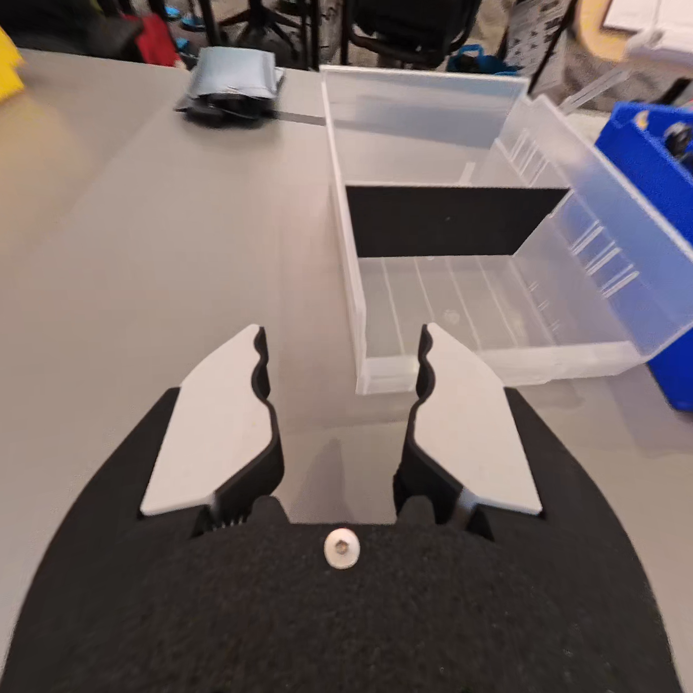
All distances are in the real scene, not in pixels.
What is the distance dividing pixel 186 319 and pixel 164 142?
0.280 metres

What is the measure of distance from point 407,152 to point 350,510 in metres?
0.376

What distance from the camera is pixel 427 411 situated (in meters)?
0.080

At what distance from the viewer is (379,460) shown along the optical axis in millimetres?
200

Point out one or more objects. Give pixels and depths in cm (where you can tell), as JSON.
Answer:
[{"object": "black divider", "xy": [450, 221], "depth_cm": 26.2}, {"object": "grey table", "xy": [150, 243], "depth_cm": 28.0}, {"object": "clear plastic bin", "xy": [442, 300]}, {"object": "grey pouch", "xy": [232, 86], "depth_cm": 37.5}]

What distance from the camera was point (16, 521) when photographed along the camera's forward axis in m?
0.167

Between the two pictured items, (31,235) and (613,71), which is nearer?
(31,235)

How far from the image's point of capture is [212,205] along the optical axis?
12.43 inches

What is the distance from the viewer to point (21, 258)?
25.9 cm

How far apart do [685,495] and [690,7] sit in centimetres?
46.0

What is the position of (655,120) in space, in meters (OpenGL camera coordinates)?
(0.310, 0.227, -0.292)

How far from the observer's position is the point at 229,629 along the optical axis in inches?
1.60

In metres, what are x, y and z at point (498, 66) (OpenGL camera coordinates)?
(0.922, 1.697, -1.762)

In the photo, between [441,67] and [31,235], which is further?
[441,67]

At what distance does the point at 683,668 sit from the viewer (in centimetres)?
16.0

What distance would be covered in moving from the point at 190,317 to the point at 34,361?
0.109m

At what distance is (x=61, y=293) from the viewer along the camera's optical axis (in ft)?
0.802

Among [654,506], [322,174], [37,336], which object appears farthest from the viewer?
[322,174]
